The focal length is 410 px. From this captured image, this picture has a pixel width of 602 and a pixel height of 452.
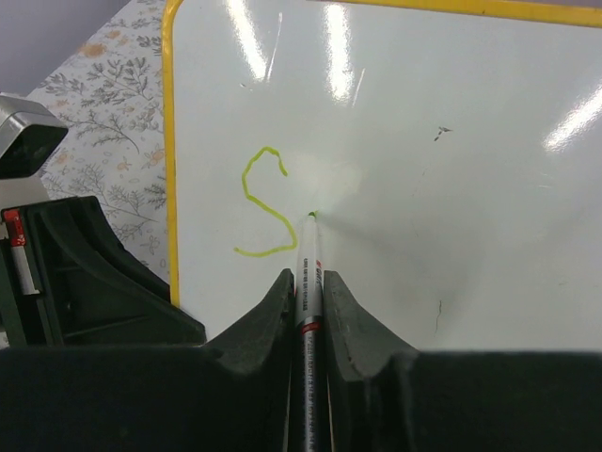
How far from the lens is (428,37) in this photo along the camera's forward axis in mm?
153

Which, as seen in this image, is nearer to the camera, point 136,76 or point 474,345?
point 474,345

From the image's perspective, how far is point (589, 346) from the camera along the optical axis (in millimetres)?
168

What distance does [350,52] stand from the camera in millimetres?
165

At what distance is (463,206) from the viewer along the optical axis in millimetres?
172

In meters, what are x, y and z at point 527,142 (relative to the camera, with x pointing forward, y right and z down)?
(0.154, 0.087, -0.032)

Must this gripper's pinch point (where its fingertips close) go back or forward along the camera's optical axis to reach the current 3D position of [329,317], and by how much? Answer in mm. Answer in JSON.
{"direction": "back", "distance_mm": 48}

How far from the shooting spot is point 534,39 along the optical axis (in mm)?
141

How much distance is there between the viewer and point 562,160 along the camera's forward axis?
15.2cm

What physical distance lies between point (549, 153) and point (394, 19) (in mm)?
79

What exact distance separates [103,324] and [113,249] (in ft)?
0.162

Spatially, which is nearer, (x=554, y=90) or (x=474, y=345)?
(x=554, y=90)

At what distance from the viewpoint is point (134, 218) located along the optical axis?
42.1 centimetres

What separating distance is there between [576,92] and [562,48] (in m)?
0.016

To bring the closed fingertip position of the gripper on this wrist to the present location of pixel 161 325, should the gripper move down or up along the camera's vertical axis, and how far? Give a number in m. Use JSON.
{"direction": "down", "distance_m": 0.041}

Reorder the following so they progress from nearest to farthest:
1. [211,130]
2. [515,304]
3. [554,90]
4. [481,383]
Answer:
[481,383] < [554,90] < [515,304] < [211,130]

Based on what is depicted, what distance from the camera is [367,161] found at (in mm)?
179

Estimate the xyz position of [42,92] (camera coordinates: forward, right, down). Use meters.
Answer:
(0.540, -0.338, -0.174)

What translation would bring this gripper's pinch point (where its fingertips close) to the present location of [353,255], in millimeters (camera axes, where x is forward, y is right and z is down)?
(50, 22, -6)

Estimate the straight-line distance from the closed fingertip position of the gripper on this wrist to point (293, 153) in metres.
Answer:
0.068

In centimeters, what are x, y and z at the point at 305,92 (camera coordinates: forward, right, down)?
(17.7, 0.2, -5.8)

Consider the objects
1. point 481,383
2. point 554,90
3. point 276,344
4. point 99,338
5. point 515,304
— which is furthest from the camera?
point 99,338

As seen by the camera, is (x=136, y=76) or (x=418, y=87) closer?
(x=418, y=87)

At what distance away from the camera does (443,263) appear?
17.9cm

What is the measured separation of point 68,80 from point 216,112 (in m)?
0.463

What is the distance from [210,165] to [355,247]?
0.275 ft

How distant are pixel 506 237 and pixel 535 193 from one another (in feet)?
0.069
